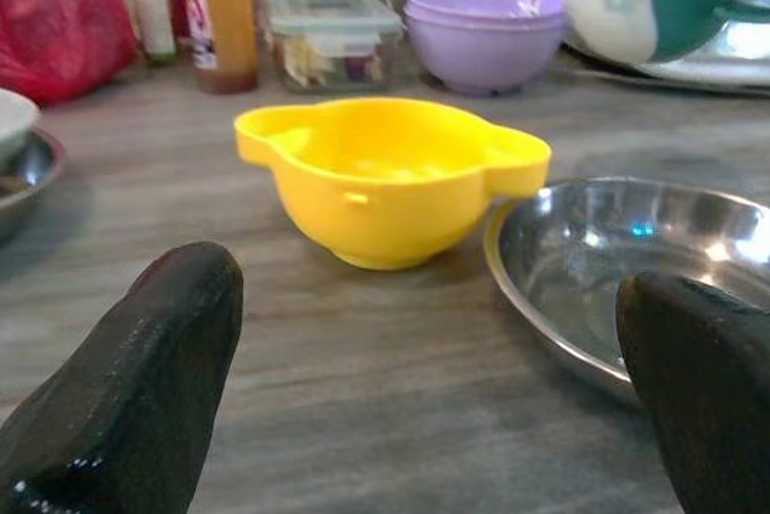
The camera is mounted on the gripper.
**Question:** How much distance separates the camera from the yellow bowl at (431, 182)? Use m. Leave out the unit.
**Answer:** 0.225

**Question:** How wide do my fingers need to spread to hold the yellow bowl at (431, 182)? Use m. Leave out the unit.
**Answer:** 0.115

